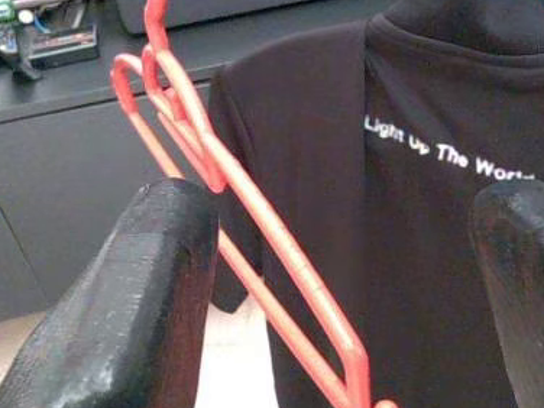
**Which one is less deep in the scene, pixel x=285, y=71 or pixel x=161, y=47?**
pixel x=161, y=47

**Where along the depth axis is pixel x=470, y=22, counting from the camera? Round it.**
29 centimetres

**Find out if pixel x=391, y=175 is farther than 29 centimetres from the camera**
yes

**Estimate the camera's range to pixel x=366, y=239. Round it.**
42 centimetres

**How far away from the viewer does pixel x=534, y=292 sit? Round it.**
8 centimetres

